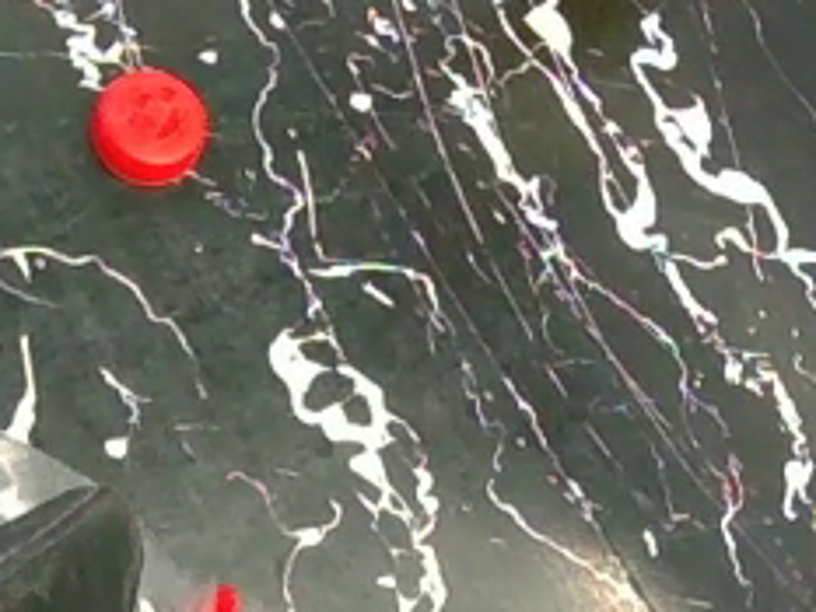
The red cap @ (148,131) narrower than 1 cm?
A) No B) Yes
A

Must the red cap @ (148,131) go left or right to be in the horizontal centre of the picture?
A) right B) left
A

